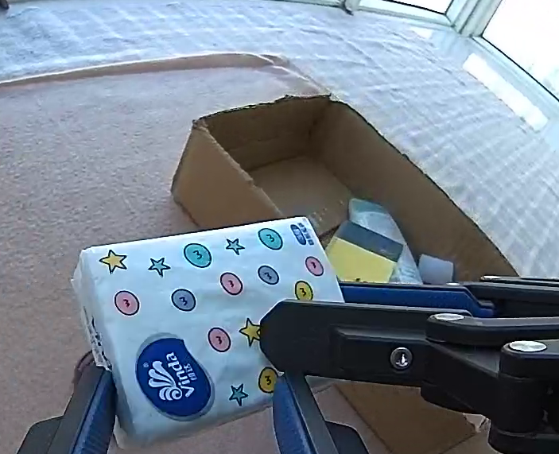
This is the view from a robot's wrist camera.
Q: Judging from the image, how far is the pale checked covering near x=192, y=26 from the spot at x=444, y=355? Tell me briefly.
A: Straight line: 58.0 centimetres.
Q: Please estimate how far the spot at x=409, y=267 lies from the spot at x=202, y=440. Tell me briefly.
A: ~19.1 centimetres
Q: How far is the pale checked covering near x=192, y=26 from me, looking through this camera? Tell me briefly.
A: The depth is 58.2 centimetres.
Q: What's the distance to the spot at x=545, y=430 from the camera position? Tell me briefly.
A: Approximately 6.8 centimetres.
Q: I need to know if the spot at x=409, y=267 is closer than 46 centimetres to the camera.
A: Yes
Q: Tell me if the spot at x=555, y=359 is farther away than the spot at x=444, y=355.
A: No
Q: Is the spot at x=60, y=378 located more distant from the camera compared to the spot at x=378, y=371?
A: Yes
